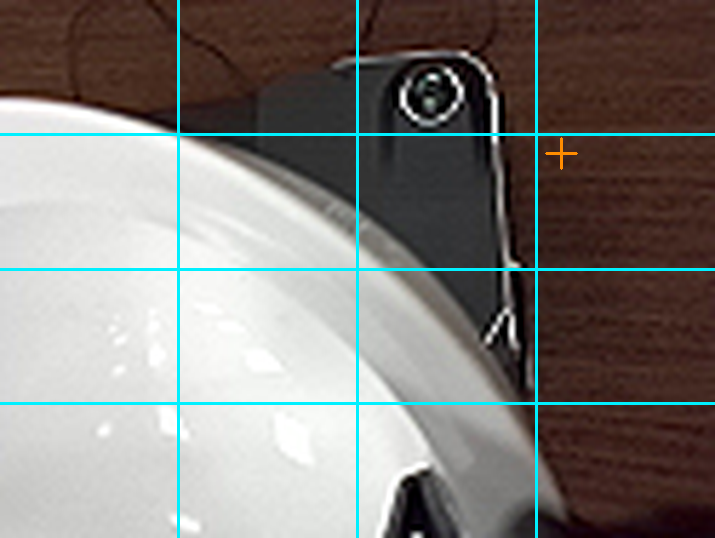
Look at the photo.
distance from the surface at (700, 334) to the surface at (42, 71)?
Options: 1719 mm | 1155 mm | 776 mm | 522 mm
1155 mm
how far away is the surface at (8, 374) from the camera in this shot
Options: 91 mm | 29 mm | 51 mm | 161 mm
161 mm
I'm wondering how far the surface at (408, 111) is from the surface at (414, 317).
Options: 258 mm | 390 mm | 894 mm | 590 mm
390 mm
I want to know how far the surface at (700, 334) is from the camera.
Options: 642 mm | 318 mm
642 mm
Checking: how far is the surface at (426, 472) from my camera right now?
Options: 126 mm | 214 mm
126 mm
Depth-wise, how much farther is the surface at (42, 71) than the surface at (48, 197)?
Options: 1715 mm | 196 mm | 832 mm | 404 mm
832 mm
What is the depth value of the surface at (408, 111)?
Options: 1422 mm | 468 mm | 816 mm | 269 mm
468 mm
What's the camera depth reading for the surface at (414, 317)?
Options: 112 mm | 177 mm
112 mm
